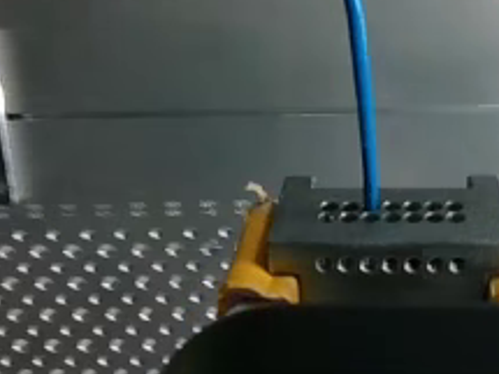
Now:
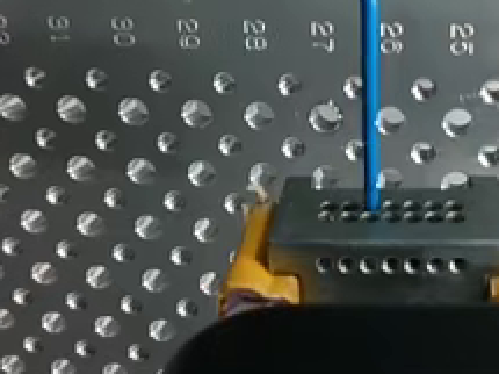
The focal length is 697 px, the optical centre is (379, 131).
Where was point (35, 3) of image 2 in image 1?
[57, 196]
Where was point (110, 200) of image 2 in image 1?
[93, 299]
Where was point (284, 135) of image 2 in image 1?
[189, 258]
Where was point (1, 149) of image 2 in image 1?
[31, 274]
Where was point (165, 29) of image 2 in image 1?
[126, 207]
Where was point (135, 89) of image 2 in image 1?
[109, 238]
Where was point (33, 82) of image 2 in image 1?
[52, 237]
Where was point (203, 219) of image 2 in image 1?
[145, 306]
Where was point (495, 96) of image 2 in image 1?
hidden
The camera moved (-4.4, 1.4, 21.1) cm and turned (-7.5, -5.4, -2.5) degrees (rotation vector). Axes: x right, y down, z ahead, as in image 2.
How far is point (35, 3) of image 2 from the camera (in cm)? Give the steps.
In image 1: (57, 196)
Lens distortion: small
Corrected for the turn = (57, 196) rotated by (7.5, 5.4, 2.5) degrees = (134, 92)
Parallax in x = 134 - 35 = 99 px
Pixels from centre = 134 - 379 = -245 px
Depth = (focal length * move right - pixels from centre * move ahead) / parallax = (697 * (-4.4) - (-245) * 21.1) / 99 = (-3066.8 - (-5169.5)) / 99 = 2102.7 / 99 = 21.2 cm
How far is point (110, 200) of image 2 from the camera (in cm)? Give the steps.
In image 1: (93, 299)
Lens distortion: small
Corrected for the turn = (93, 299) rotated by (7.5, 5.4, 2.5) degrees = (168, 190)
Parallax in x = 168 - 110 = 58 px
Pixels from centre = 168 - 379 = -211 px
Depth = (focal length * move right - pixels from centre * move ahead) / parallax = (697 * (-4.4) - (-211) * 21.1) / 58 = (-3066.8 - (-4452.1)) / 58 = 1385.3 / 58 = 23.9 cm
